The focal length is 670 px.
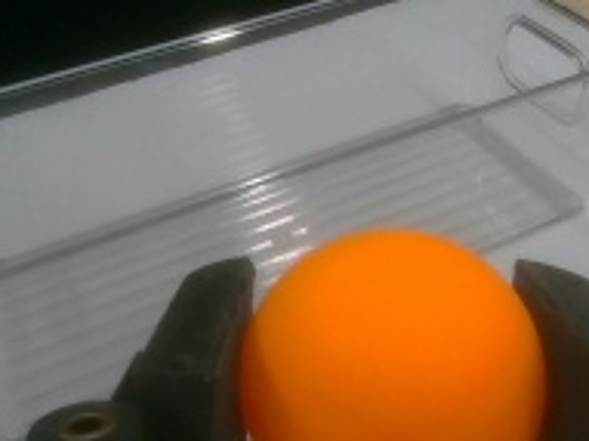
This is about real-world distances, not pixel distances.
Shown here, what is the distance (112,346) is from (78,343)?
0.01 meters

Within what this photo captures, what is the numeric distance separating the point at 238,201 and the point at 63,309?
60 millimetres

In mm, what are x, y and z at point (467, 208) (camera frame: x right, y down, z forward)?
(65, -4, 252)

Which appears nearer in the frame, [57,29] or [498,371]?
[498,371]

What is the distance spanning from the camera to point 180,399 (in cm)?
6.8

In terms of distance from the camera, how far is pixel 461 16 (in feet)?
1.02

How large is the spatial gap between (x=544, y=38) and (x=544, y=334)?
0.760ft

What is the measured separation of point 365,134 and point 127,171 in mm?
116

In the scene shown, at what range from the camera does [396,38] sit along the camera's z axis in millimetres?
306

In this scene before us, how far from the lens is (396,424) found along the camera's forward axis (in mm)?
69

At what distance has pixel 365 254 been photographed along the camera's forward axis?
0.263ft

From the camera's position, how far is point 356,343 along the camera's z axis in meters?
0.07

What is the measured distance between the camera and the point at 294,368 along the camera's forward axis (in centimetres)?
7.3

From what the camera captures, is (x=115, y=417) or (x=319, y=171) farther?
(x=319, y=171)

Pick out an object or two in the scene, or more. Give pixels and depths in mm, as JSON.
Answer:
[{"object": "ball", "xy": [387, 377], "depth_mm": 69}]

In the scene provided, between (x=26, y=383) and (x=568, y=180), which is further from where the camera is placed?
(x=568, y=180)

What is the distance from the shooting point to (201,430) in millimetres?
68

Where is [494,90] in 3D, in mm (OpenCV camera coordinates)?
(97, -62, 324)
